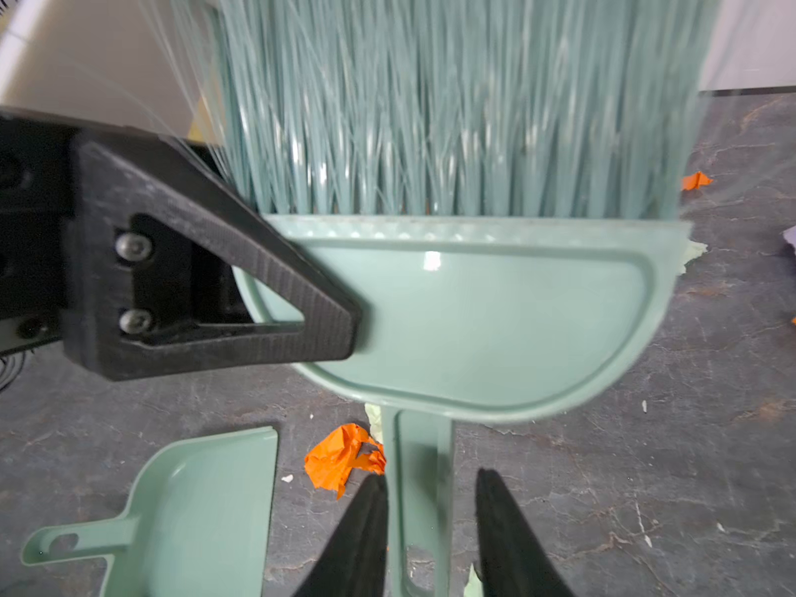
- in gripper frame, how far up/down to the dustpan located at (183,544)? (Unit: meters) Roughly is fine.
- down by 0.24m
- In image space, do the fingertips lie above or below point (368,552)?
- above
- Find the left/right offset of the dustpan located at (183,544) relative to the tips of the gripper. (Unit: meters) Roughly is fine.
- left by 0.22m
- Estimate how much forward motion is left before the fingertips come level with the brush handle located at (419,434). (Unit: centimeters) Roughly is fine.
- 1cm
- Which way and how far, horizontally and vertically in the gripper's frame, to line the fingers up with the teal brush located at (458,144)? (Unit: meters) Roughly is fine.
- right by 0.01m, up by 0.08m
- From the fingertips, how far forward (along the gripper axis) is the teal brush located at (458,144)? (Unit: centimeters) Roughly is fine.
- 2cm
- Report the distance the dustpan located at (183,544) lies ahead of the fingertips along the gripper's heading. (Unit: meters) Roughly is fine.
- 0.12m
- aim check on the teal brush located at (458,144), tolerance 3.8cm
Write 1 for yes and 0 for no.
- 0
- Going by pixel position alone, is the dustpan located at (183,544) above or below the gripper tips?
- below
